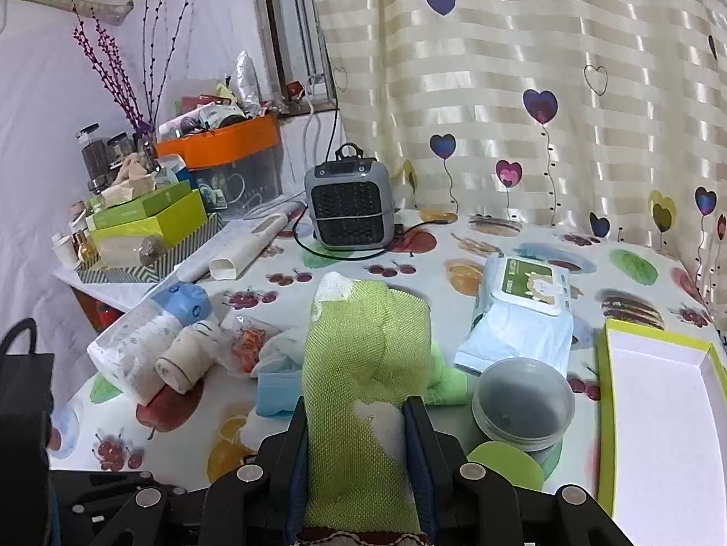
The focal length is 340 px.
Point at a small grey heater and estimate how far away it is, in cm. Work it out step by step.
Position in the image: (350, 204)
Edge pixels: (309, 208), (392, 193)
Span in the image = √((392 - 309)² + (208 - 193)²) = 84 px
Real span ≈ 11.6 cm
Depth = focal length · real span / span in the image = 340 · 11.6 / 84 = 47.0 cm
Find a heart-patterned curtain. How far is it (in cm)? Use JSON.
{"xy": [552, 59], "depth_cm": 35.6}
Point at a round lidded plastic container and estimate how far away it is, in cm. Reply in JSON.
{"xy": [522, 403], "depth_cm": 19.4}
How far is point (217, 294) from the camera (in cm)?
45.5
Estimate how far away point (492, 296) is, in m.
0.27
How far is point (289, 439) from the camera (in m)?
0.09
